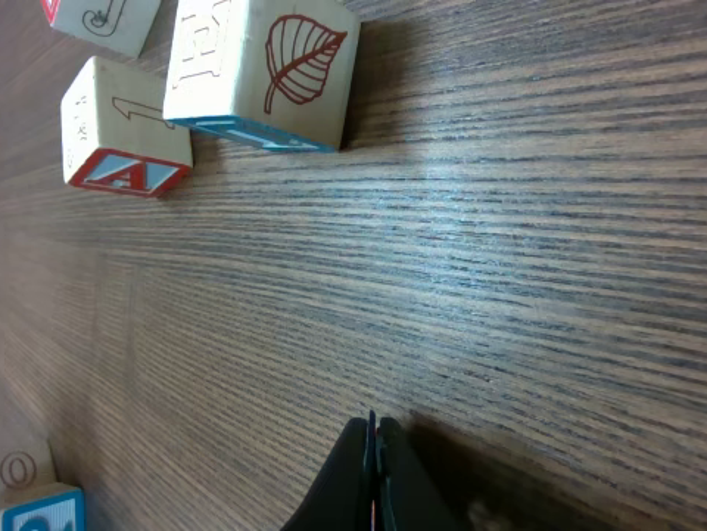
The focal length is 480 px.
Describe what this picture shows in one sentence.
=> Several white toy blocks with red and blue markings sit on a brown wood-grain surface, with a dark gripper tip visible at the bottom edge.
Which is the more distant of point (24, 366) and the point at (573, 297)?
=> point (24, 366)
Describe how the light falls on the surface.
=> A soft, bluish-white glare right of centre
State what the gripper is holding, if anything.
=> Nothing visible
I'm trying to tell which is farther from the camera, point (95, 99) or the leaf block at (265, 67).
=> point (95, 99)
